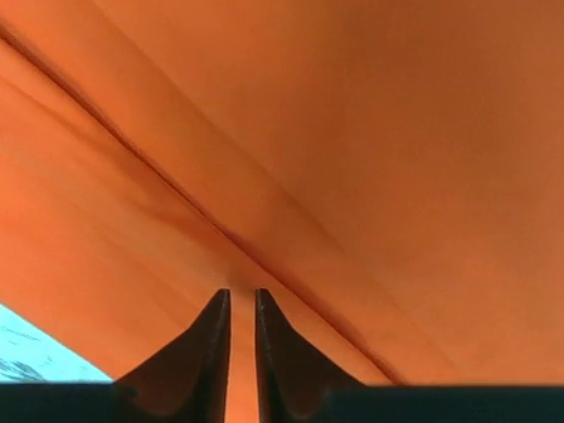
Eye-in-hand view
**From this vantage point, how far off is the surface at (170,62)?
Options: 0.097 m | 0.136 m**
0.136 m

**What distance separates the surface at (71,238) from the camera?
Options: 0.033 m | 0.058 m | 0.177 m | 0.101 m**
0.177 m

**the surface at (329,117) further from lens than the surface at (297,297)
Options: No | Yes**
No

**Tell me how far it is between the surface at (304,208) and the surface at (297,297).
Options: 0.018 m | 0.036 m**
0.036 m

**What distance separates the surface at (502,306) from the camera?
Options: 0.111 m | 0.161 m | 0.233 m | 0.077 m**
0.161 m

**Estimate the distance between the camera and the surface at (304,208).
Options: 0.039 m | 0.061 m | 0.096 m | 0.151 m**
0.151 m

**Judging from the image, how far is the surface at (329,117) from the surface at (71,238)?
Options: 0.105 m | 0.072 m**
0.105 m

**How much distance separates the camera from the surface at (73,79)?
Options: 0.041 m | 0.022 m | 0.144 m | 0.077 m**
0.144 m

